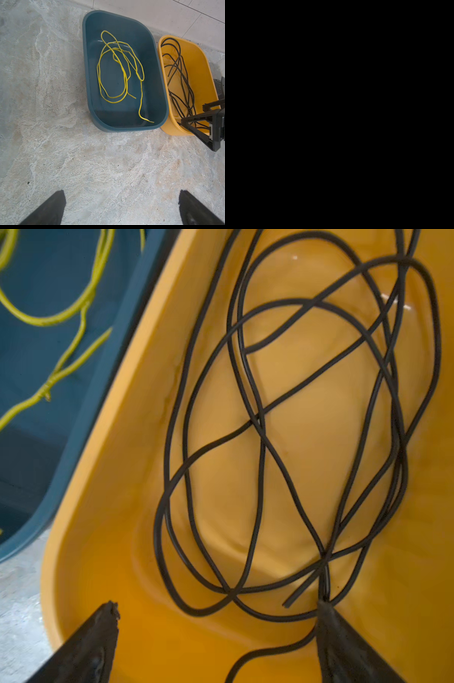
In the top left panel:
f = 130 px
1. Please estimate how far the yellow bin near (203, 60) lies ahead of the gripper tips along its pointing axis. (Unit: m) A rough figure will do. Tell me briefly.
Looks like 0.35 metres.
2. hmm, the yellow bin near (203, 60)... left of my hand or right? Tell me briefly.
Right, that's it.
